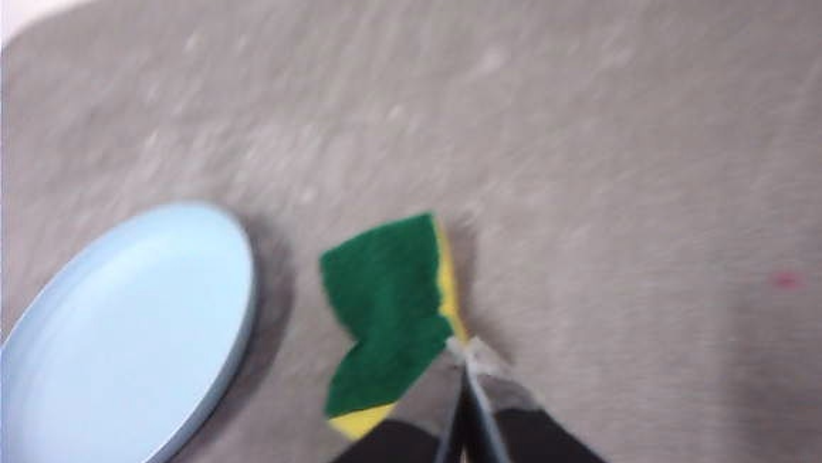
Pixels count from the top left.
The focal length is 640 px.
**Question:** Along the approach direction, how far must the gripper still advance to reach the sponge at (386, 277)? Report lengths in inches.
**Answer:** 6.7 in

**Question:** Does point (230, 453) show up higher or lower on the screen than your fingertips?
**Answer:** lower

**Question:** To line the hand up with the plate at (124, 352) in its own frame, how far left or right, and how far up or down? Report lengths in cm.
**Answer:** left 21.5 cm; down 14.4 cm

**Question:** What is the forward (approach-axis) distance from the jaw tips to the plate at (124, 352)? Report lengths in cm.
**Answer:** 23.9 cm

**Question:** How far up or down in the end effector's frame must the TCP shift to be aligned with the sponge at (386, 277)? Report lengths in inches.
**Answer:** down 2.4 in

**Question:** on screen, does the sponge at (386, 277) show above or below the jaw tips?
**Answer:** above

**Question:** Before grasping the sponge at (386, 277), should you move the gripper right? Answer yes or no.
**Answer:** no

